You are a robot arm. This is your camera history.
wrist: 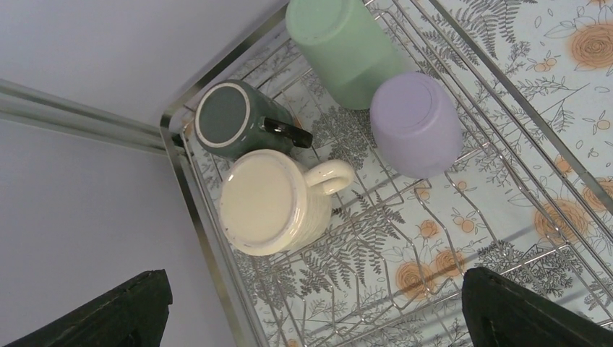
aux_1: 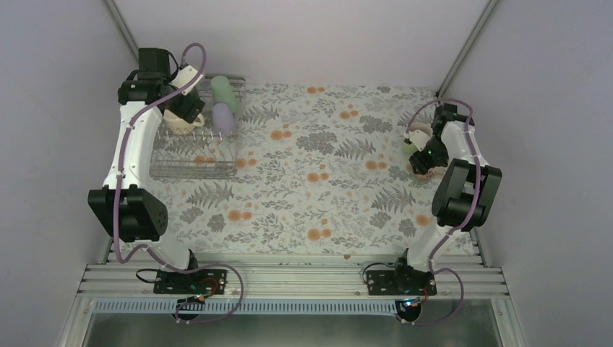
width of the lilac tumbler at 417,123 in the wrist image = 6.7 cm
